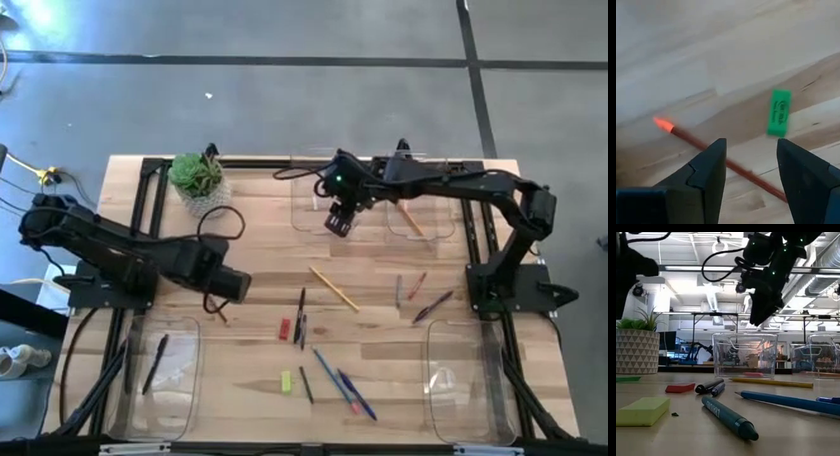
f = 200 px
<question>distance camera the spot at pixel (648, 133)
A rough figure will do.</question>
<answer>23 cm</answer>
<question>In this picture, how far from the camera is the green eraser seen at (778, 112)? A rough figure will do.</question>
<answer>21 cm</answer>
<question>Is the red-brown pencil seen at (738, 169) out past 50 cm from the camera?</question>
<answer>no</answer>
